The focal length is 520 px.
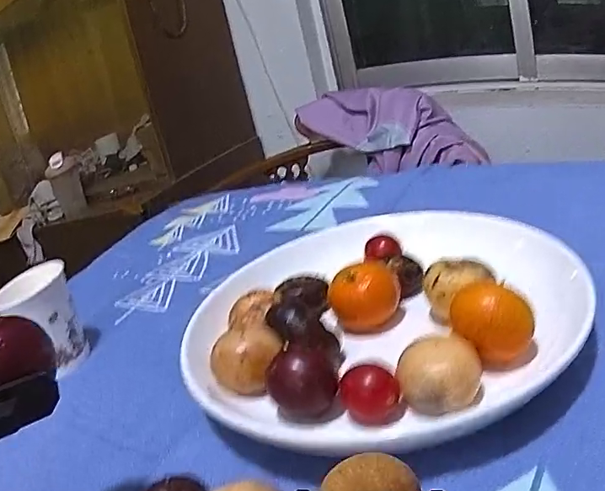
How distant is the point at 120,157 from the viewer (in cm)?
165.4

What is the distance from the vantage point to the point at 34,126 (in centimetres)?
159.0

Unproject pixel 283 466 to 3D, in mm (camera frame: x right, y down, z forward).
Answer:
(-11, 112, 249)

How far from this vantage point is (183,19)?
1.301 m

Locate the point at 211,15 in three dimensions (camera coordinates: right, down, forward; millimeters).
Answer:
(-276, -686, 1410)

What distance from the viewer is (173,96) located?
129.8cm

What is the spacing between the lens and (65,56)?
134.8 centimetres

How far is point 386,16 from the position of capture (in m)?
1.454

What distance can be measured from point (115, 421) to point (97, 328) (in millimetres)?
172

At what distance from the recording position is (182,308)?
1.501 feet

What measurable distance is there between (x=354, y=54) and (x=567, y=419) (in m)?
1.490

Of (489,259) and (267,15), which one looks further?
(267,15)

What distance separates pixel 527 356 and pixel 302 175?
3.506 ft

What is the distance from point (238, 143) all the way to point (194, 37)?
0.355 m

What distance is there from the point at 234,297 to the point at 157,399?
9.3 centimetres

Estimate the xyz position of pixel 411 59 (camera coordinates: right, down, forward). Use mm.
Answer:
(304, -575, 1481)

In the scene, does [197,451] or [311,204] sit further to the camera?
[311,204]

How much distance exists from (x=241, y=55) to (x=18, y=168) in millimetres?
893

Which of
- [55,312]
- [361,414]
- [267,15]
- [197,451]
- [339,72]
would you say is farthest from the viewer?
[339,72]

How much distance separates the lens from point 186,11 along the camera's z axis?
1.310 metres

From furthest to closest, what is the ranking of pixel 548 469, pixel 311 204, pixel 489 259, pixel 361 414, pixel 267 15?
pixel 267 15 → pixel 311 204 → pixel 489 259 → pixel 361 414 → pixel 548 469

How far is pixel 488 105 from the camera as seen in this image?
4.299 ft

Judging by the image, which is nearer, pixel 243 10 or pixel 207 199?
pixel 207 199
